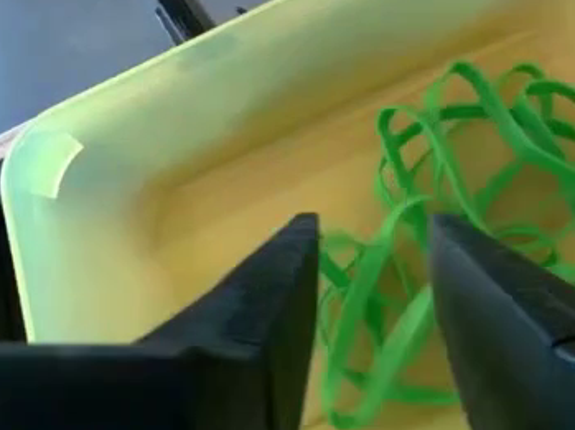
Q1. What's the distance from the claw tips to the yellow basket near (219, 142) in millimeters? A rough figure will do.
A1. From the end effector fingertips to the yellow basket it is 103 millimeters.

